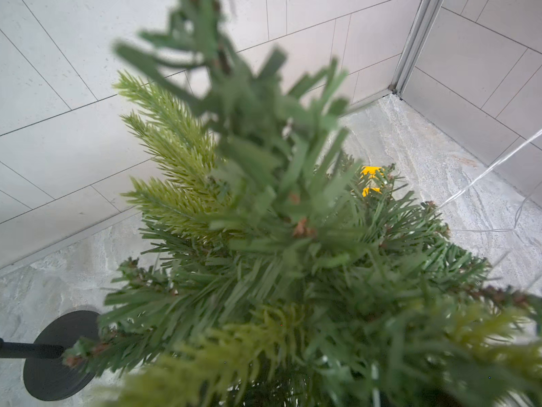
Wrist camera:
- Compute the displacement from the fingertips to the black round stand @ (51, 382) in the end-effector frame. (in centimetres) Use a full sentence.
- Getting the fingertips onto the black round stand @ (51, 382) requires moving 33.4 centimetres to the left, 25.8 centimetres down and 12.4 centimetres forward.
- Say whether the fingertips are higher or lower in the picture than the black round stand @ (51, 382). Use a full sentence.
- In the picture, the fingertips appear higher than the black round stand @ (51, 382).
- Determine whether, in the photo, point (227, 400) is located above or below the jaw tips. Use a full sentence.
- In the photo, point (227, 400) is below the jaw tips.
